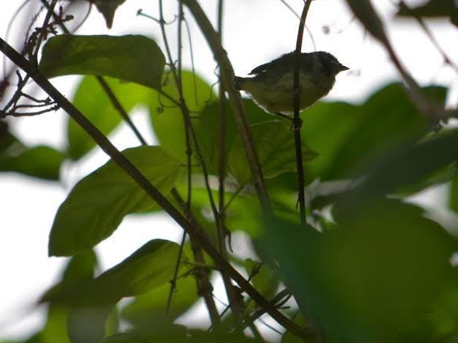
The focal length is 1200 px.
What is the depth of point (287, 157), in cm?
102.8
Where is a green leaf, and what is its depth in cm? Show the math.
Position in the image: (365, 273)
Endpoints: (281, 275), (450, 271)
Apparent size = √((450 - 281)² + (275 - 271)²) = 169 px
Actual size ≈ 9.9 cm
Distance = focal length × actual size / apparent size = 1200 × 9.9 / 169 = 70.3 cm
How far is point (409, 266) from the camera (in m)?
0.698
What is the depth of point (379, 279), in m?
0.698
